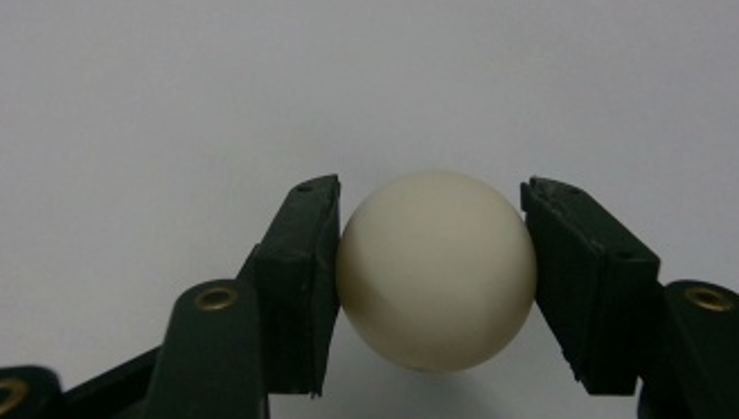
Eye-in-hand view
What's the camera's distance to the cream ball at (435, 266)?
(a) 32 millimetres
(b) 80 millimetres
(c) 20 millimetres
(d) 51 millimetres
b
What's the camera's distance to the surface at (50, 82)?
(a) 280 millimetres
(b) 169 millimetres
b
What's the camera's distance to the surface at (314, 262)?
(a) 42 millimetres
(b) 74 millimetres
b
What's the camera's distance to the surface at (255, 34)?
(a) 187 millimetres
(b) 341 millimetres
a
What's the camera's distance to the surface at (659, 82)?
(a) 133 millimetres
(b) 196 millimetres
b
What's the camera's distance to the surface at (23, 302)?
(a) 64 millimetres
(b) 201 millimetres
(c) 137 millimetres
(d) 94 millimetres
c
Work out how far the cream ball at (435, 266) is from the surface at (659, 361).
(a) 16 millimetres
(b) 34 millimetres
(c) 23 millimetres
b
